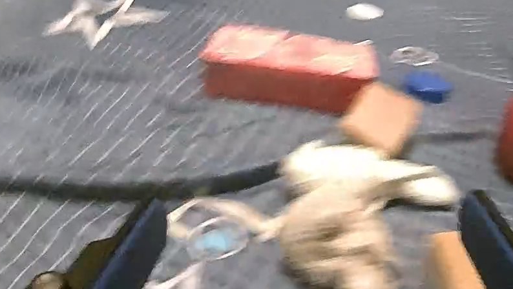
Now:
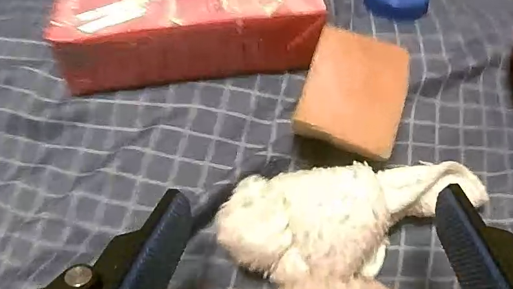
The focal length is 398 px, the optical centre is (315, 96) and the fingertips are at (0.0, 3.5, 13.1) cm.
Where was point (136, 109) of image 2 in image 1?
[244, 111]
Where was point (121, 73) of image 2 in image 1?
[241, 88]
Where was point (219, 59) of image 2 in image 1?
[303, 95]
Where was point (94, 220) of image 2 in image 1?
[199, 162]
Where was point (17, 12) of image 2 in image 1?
[165, 40]
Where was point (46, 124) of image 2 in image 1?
[181, 106]
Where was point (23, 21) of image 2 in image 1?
[170, 46]
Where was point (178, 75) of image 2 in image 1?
[275, 99]
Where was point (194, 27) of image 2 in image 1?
[292, 72]
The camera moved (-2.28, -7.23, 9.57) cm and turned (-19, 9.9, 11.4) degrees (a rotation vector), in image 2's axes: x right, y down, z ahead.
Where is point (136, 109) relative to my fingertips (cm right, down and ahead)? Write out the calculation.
Same point in image 1: (244, 111)
Lens distortion: significant, but it mostly cancels in the depth
With the camera's turn undone = (244, 111) rotated by (19, -9.9, -11.4) degrees = (157, -4)
Parallax in y = -4 - 109 = -113 px
Pixels from centre = -4 - 96 = -100 px
Depth = (focal length × move down - pixels from centre × move ahead) / parallax = (398 × (-7.23) - (-100) × 9.57) / (-113) = (-2877.54 - (-957)) / (-113) = -1920.54 / (-113) = 17.0 cm
Right of the camera ≈ -8.2 cm
Down from the camera ≈ 0.6 cm
From the fingertips = (right, down, depth) - fingertips = (-8.2, 0.6, 17.0) - (0.0, 3.5, 13.1) = (-8.2, -2.9, 3.9) cm
Would closing now pinch that exact spot? no
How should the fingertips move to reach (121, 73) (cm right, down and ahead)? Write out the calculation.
Same point in image 1: (241, 88)
Lens distortion: significant, but it mostly cancels in the depth
With the camera's turn undone = (241, 88) rotated by (19, -9.9, -11.4) degrees = (145, -29)
Parallax in y = -29 - 73 = -102 px
Pixels from centre = -29 - 96 = -125 px
Depth = (focal length × move down - pixels from centre × move ahead) / parallax = (398 × (-7.23) - (-125) × 9.57) / (-102) = (-2877.54 - (-1196.25)) / (-102) = -1681.29 / (-102) = 16.5 cm
Right of the camera ≈ -8.8 cm
Down from the camera ≈ -1.0 cm
From the fingertips = (right, down, depth) - fingertips = (-8.8, -1.0, 16.5) - (0.0, 3.5, 13.1) = (-8.8, -4.5, 3.4) cm
Would closing now pinch that exact spot? no
